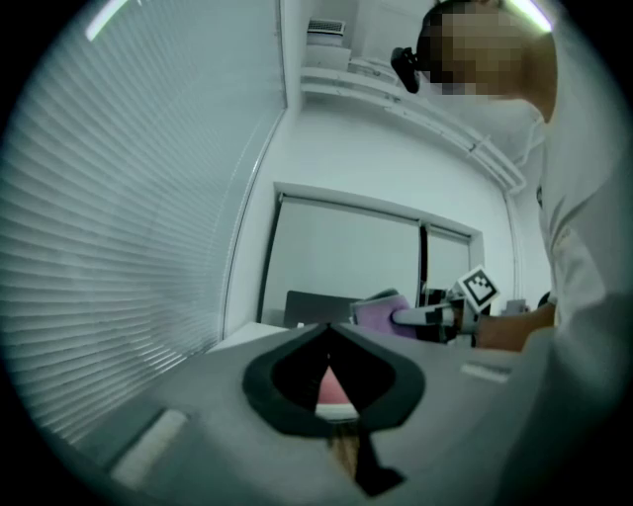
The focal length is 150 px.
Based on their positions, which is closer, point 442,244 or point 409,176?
point 409,176

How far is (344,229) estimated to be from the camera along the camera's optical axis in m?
1.28

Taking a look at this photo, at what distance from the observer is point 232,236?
74.8 centimetres

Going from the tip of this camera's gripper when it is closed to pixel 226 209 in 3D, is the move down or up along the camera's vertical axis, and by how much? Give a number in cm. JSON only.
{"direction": "up", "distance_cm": 26.4}

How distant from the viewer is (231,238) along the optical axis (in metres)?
0.74

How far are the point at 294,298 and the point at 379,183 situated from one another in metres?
1.19

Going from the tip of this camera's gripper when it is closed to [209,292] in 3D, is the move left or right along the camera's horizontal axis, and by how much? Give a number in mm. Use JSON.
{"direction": "left", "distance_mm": 531}

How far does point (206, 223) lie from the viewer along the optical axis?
525 mm

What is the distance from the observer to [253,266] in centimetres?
102.0

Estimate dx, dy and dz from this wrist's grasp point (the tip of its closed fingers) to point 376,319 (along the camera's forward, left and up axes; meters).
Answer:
(0.149, -0.095, -0.075)

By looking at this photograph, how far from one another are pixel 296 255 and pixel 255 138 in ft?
2.89

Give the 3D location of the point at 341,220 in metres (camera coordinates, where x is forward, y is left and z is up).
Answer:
(1.292, -0.177, 0.276)

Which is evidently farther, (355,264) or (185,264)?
(355,264)

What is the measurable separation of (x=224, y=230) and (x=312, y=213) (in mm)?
775

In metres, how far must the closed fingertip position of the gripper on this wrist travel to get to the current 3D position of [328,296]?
0.89

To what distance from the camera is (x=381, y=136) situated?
4.427 feet

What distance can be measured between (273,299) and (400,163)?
1.76m

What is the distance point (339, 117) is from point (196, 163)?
1.71 m

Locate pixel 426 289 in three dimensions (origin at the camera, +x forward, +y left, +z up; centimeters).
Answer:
(129.9, -105.6, -37.4)

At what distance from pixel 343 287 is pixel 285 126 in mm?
1489

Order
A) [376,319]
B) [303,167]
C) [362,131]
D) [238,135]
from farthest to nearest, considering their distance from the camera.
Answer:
[362,131] > [303,167] > [238,135] > [376,319]

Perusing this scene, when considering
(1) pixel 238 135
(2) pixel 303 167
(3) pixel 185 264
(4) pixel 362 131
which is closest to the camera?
(3) pixel 185 264

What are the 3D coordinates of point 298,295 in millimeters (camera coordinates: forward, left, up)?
(953, 154, -291)

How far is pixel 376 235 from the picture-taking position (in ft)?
4.24

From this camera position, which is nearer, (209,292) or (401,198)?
(209,292)

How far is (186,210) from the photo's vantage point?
1.334 feet

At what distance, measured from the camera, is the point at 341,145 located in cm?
127.5
